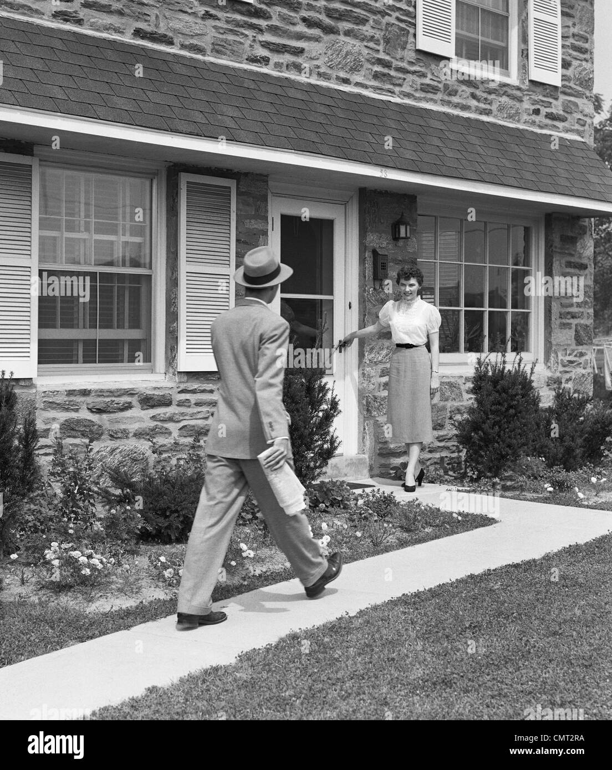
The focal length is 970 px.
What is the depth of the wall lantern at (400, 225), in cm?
985.2
